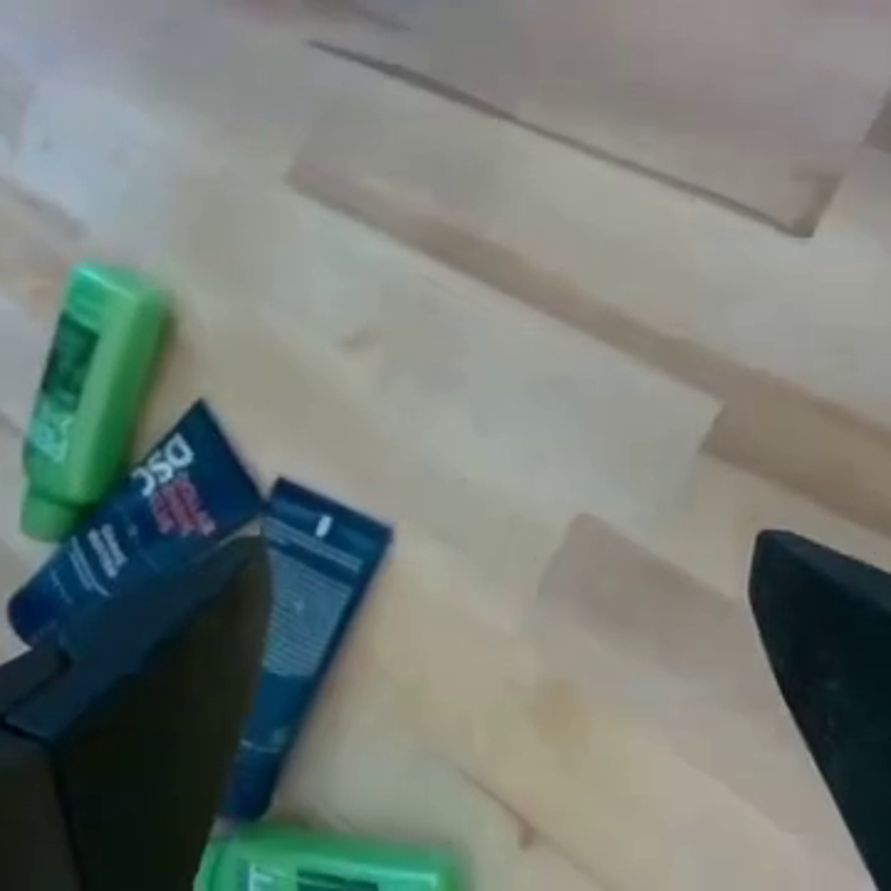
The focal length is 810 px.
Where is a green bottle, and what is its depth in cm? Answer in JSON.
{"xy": [115, 308], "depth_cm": 26.6}
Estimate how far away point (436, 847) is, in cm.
24.7
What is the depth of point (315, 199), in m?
0.257
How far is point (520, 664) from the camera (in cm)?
23.2
